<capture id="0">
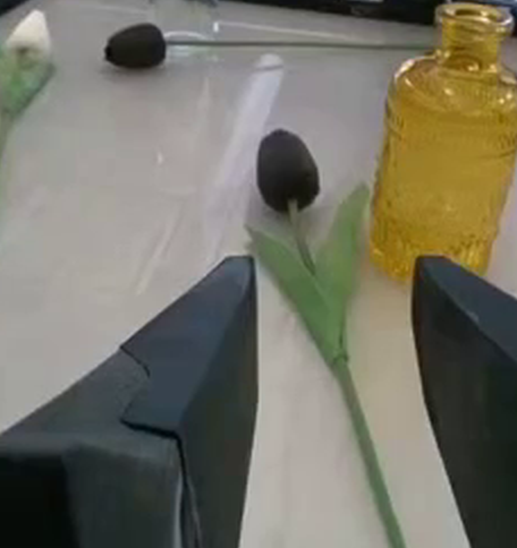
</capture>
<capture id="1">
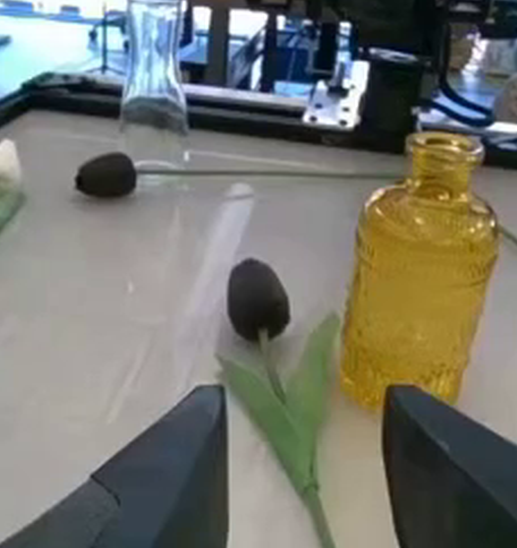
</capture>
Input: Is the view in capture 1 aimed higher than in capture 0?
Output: yes
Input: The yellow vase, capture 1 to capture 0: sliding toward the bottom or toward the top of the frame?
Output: toward the top
